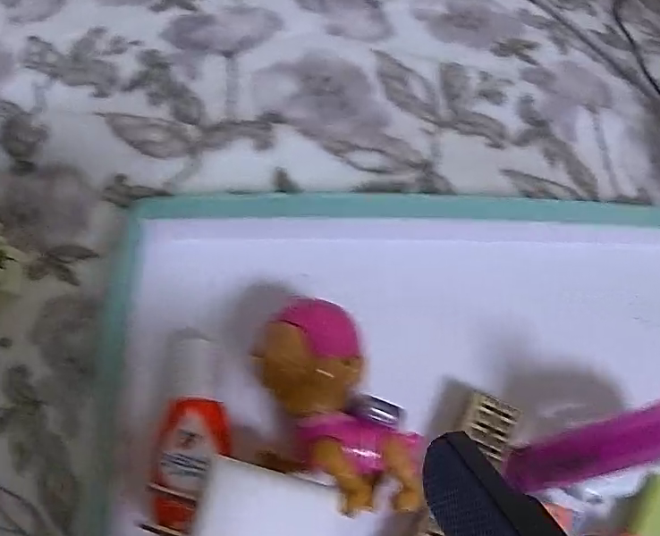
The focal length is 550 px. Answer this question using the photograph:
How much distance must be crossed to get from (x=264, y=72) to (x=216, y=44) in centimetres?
3.7

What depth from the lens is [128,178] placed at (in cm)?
24.8

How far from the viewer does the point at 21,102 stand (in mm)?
260

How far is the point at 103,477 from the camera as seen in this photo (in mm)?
168

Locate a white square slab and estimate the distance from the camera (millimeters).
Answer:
[267,534], 144 millimeters

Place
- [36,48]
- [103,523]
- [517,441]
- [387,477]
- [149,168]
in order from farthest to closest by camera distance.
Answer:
1. [36,48]
2. [149,168]
3. [517,441]
4. [387,477]
5. [103,523]

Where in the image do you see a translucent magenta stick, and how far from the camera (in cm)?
[607,440], 16.6 cm

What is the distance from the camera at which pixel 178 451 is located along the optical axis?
0.18m

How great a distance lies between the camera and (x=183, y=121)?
10.40 inches

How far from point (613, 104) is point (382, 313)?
0.719ft

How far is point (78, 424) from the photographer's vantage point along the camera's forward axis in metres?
0.20

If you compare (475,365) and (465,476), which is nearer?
(465,476)

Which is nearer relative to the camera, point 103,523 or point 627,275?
point 103,523

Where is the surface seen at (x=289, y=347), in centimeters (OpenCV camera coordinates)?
(-1.3, 2.6, 17.8)

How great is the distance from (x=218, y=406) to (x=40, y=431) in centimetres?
7.7

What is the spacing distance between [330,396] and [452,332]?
0.232 ft

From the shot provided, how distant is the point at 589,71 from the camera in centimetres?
32.2

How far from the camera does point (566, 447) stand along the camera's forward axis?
17.8cm

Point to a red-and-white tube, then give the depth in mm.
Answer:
(191, 431), 179 mm

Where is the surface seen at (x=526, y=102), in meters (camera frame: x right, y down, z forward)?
(0.118, -0.093, 0.296)
